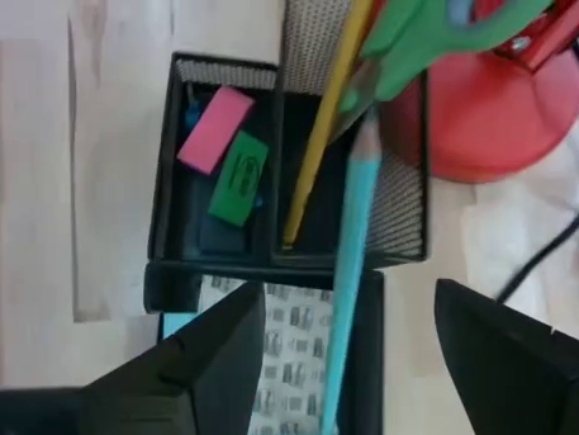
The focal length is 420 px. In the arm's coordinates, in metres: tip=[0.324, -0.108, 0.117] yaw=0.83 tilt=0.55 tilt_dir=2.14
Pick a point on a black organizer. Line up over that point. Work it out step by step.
Black organizer: at (161, 190)
Spot straight below the gripper: (308, 295)
Offset right in the image ≈ -0.074 m
Offset up in the image ≈ 0.050 m
Image right, in the arm's axes = (cos(yaw), sin(yaw)) = (cos(0.83), sin(0.83)) = (0.675, 0.738)
Image up, in the arm's axes = (-sin(yaw), cos(yaw)) = (-0.738, 0.675)
Move = offset right × image right + offset up × image up = -0.074 × (0.675, 0.738) + 0.050 × (-0.738, 0.675) = (-0.087, -0.021) m
New position = tip + move = (0.324, -0.108) + (-0.087, -0.021) = (0.237, -0.129) m
Length of the move = √((-0.087)² + (-0.021)²) = 0.089 m
Already lined up (within 0.02 m)? 0.089 ≥ 0.02, so no
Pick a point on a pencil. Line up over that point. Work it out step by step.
Pencil: at (322, 127)
Spot straight below the gripper: (308, 295)
Offset right in the image ≈ -0.001 m
Offset up in the image ≈ 0.071 m
Image right, in the arm's axes = (cos(yaw), sin(yaw)) = (cos(0.83), sin(0.83)) = (0.675, 0.738)
Image up, in the arm's axes = (-sin(yaw), cos(yaw)) = (-0.738, 0.675)
Move = offset right × image right + offset up × image up = -0.001 × (0.675, 0.738) + 0.071 × (-0.738, 0.675) = (-0.053, 0.047) m
New position = tip + move = (0.324, -0.108) + (-0.053, 0.047) = (0.271, -0.061) m
Length of the move = √((-0.053)² + 0.047²) = 0.071 m
Already lined up (within 0.02 m)? 0.071 ≥ 0.02, so no
